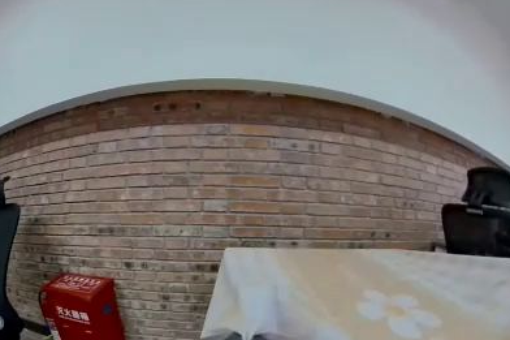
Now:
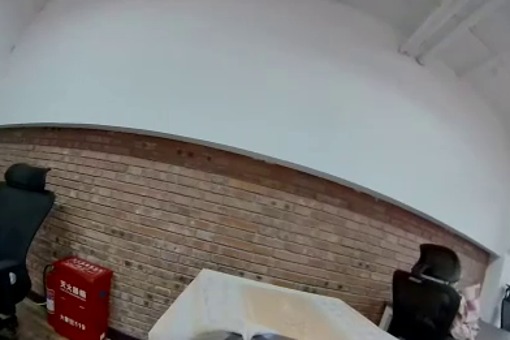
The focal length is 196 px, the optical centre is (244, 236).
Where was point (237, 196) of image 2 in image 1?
[246, 145]
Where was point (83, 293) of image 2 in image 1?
[85, 315]
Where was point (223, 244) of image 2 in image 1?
[241, 211]
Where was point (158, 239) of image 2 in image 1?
[157, 225]
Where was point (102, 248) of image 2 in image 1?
[93, 254]
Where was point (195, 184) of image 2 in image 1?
[188, 142]
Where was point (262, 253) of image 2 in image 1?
[292, 212]
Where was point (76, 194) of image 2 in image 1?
[48, 199]
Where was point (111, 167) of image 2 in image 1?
[78, 152]
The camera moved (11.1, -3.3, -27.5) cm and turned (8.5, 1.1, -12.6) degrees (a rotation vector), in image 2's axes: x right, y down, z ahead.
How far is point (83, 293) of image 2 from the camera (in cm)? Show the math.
In image 1: (85, 315)
Lens distortion: too large to triangulate
Depth ≈ 98.2 cm
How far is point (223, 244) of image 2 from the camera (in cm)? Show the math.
In image 1: (241, 211)
Lens distortion: small
Without the rotation = (241, 211) rotated by (-8.5, -1.1, 12.6) degrees = (240, 240)
Shift in x = 240 - 223 = 17 px
Pixels from centre = 240 - 244 = -4 px
Depth = (focal length * move right - pixels from centre * move ahead) / shift = (196 * 11.1 - (-4) * (-27.5)) / 17 = (2175.6 - 110) / 17 = 2065.6 / 17 = 121.5 cm
